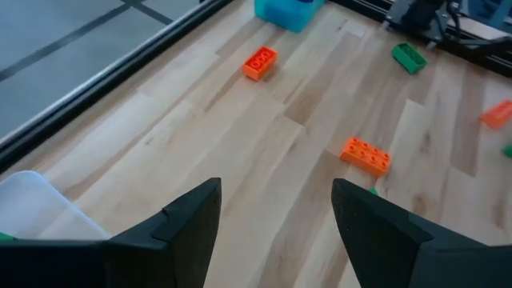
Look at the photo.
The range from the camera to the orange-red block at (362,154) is 14.2 inches.
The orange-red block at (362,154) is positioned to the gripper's right.
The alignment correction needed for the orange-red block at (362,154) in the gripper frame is 5.3 inches to the right and 3.1 inches down.
